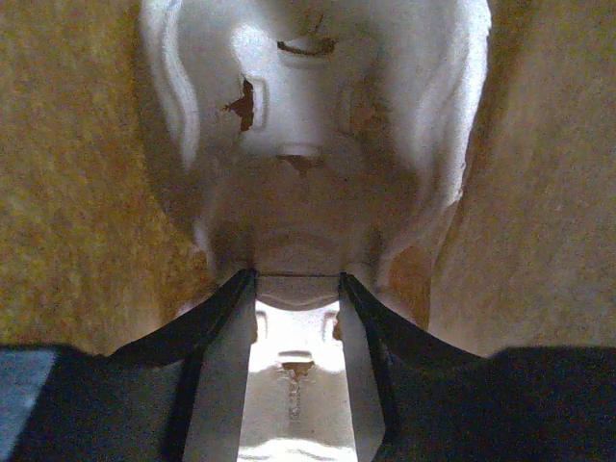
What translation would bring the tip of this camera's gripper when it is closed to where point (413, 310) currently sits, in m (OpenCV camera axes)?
(0.046, 0.012, -0.001)

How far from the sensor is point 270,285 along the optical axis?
0.124 meters

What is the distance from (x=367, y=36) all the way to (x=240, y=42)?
3.8cm

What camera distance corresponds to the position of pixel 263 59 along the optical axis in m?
0.116

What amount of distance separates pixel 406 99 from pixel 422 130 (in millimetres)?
11

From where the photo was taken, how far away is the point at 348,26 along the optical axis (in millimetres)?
109

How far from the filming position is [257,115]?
0.126 meters

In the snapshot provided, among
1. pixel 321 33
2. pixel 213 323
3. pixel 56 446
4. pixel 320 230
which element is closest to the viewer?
pixel 56 446

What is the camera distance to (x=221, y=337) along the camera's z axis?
8.6cm

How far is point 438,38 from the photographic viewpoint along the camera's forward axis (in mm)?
103

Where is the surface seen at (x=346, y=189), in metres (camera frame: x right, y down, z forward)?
(0.016, -0.016, 0.133)

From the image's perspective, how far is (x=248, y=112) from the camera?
125 millimetres

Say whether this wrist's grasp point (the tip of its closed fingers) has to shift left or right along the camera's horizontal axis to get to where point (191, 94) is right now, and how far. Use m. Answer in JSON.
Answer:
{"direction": "left", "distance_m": 0.032}

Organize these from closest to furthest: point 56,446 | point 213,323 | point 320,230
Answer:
point 56,446
point 213,323
point 320,230

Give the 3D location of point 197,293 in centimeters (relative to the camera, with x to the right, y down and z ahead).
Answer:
(-4.0, 2.3, 14.9)

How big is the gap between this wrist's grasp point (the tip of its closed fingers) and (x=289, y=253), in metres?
0.019

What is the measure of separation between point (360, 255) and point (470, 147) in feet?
0.163

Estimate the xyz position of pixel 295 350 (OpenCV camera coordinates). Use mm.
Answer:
(-2, 47, 154)

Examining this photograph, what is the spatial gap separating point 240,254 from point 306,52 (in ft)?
0.233

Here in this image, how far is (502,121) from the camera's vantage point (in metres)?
0.100

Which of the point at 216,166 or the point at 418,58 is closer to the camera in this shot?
the point at 418,58

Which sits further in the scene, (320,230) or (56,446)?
(320,230)

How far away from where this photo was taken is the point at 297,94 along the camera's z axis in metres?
0.123

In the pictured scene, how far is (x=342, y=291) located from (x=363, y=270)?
0.012 meters

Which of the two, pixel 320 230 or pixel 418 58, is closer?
pixel 418 58

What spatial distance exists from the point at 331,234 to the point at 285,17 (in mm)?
69
